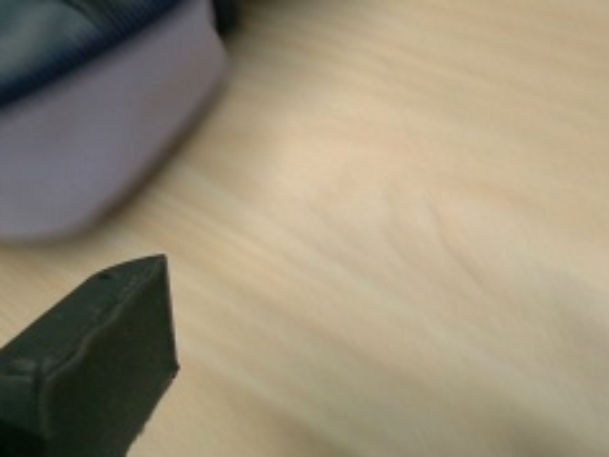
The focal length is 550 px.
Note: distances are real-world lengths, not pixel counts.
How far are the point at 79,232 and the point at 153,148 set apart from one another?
34 millimetres

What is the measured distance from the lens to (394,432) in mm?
124

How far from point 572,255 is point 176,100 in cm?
11.6

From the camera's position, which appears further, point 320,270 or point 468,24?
point 468,24

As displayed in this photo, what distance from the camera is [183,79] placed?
16.0 centimetres

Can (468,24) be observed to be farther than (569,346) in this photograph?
Yes

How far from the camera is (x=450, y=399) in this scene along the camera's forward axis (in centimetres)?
12.5

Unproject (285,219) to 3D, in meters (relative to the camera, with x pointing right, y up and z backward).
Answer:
(-0.005, 0.002, -0.158)

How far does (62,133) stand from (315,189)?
6.6 centimetres

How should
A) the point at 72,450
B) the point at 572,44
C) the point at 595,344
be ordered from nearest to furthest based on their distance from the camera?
the point at 72,450 → the point at 595,344 → the point at 572,44

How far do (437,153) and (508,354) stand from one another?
63 mm

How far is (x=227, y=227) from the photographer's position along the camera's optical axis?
0.160 m

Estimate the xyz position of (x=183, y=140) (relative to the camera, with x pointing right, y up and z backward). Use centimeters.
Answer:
(-3.7, 2.8, -17.9)

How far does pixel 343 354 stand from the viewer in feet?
0.444

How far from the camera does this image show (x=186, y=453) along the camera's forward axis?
0.428 feet

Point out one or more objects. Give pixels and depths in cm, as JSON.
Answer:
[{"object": "open zip pouch", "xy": [11, 92], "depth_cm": 12.3}]

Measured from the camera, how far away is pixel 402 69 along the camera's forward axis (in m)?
0.179

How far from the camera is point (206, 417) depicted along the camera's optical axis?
134 millimetres
